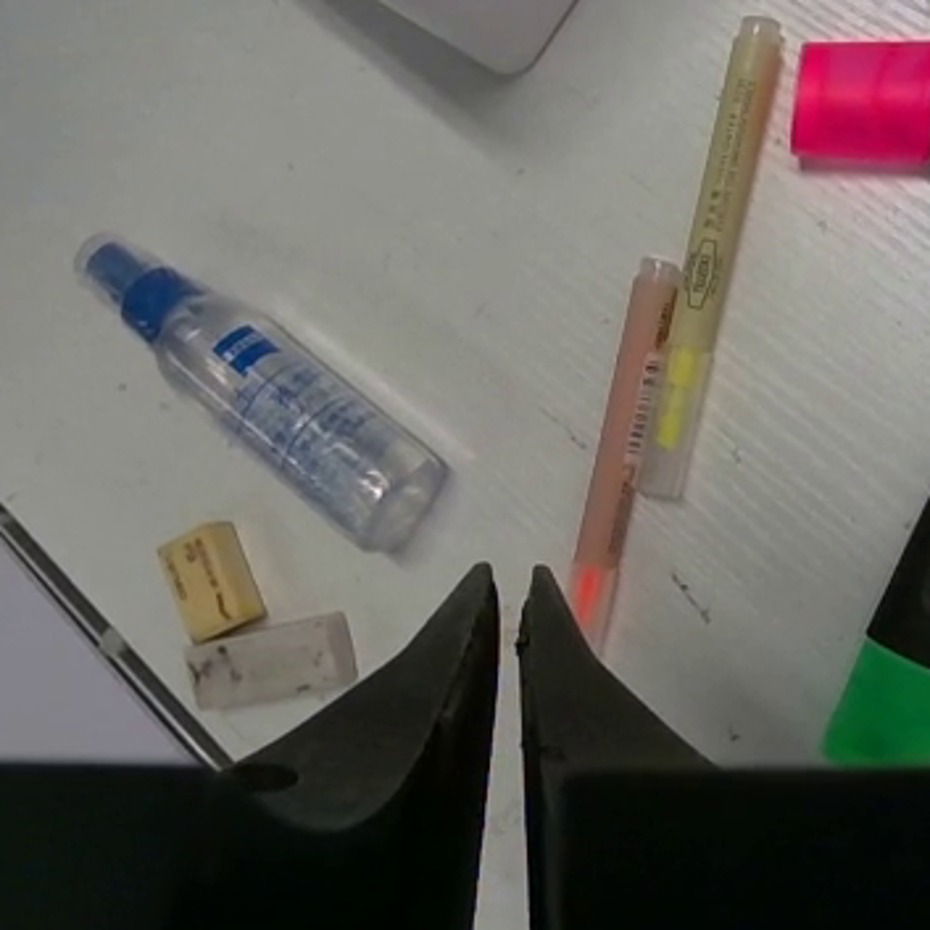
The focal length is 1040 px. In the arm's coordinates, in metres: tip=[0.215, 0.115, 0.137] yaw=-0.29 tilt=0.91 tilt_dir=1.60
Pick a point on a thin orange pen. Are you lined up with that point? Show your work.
Thin orange pen: at (654, 288)
Where the gripper would land if lowered straight down: (710, 522)
Gap right in the picture ≈ -0.014 m
Gap up in the picture ≈ 0.060 m
Picture right, in the arm's axes = (cos(yaw), sin(yaw)) = (cos(-0.29), sin(-0.29)) = (0.958, -0.286)
Picture up, in the arm's axes = (-sin(yaw), cos(yaw)) = (0.286, 0.958)
Move = gap right × picture right + gap up × picture up = -0.014 × (0.958, -0.286) + 0.060 × (0.286, 0.958) = (0.004, 0.061) m
New position = tip + move = (0.215, 0.115) + (0.004, 0.061) = (0.219, 0.176) m
Length of the move = √(0.004² + 0.061²) = 0.061 m
Lined up (within 0.02 m)? 0.061 ≥ 0.02, so no
